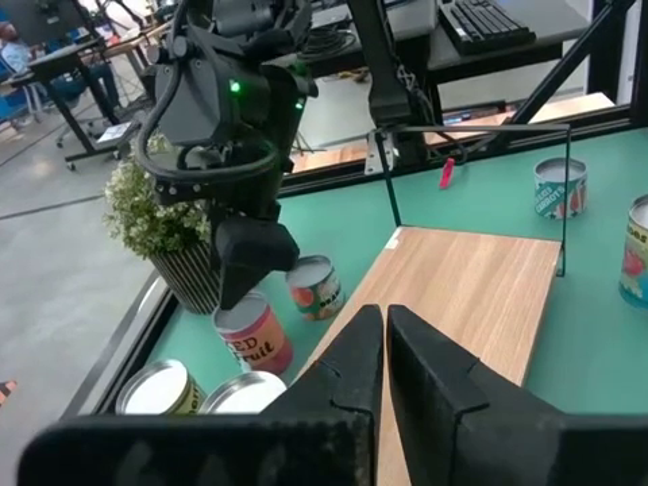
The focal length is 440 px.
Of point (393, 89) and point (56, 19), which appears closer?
point (393, 89)

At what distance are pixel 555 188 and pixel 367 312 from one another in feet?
1.73

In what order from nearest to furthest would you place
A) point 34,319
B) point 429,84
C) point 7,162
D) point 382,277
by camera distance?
point 382,277 < point 429,84 < point 34,319 < point 7,162

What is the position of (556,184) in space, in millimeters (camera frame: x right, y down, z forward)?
(292, -73, 533)

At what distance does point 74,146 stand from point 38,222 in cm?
142.4

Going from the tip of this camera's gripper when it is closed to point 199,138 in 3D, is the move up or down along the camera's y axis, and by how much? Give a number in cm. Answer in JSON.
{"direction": "up", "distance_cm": 9.1}

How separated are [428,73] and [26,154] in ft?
18.91

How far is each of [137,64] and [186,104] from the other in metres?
5.13

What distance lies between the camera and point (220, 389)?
0.31m

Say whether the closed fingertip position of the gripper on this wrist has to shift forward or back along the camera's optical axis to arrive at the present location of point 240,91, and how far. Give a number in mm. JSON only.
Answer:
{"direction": "forward", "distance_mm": 197}

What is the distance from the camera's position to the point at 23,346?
237.0cm

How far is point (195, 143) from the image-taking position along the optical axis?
0.30 metres

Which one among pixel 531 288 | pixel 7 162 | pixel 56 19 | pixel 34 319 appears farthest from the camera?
pixel 7 162

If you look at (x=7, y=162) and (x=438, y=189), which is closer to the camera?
(x=438, y=189)

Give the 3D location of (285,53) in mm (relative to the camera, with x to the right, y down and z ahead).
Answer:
(-29, -143, 332)

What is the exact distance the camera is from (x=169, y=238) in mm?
536

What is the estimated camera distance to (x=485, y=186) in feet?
2.16

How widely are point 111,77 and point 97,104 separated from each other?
0.31 metres

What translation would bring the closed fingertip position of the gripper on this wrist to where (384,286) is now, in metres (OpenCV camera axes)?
(0.052, 0.029, 0.379)

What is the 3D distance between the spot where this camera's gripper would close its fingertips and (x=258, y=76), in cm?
27.0

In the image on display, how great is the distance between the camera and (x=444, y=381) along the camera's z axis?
0.07 metres

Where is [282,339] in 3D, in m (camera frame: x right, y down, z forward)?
(-0.046, 0.108, 0.493)

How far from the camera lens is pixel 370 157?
0.82 m

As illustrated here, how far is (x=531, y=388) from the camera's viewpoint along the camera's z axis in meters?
0.39

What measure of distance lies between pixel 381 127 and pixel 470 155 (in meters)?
0.16

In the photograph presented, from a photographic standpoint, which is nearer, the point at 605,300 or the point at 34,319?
the point at 605,300

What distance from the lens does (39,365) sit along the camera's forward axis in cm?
219.8
